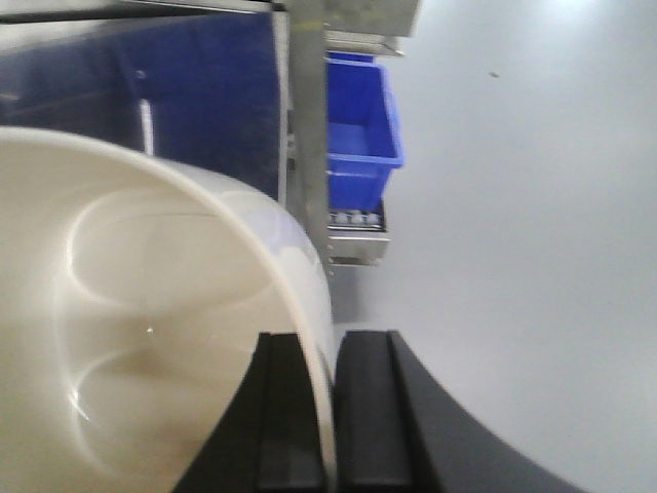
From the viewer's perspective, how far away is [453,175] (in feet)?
5.131

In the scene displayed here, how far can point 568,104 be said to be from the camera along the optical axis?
1820mm

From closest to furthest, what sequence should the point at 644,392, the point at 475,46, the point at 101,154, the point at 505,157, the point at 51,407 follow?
the point at 101,154 → the point at 51,407 → the point at 644,392 → the point at 505,157 → the point at 475,46

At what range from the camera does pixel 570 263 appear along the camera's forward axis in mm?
1358

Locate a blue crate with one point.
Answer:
(359, 123)

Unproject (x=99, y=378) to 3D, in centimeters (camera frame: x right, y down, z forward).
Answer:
(-7.5, 4.9, 16.8)

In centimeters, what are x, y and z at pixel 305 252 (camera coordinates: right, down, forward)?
(-0.6, 0.6, 13.3)

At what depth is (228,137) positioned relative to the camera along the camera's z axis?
1.674 feet

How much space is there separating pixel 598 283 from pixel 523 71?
955 millimetres

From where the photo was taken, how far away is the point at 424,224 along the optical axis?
1431 millimetres

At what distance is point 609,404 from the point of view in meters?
1.135

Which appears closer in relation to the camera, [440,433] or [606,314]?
[440,433]

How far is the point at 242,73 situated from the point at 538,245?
110.7 centimetres

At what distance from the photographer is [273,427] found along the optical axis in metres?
0.084

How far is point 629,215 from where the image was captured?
1.477 meters

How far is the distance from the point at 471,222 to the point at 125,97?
110.6cm

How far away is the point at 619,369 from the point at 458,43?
137.0cm

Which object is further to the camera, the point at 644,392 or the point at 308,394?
the point at 644,392

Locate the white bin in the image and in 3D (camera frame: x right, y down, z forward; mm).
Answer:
(155, 309), at (-58, 27, 173)
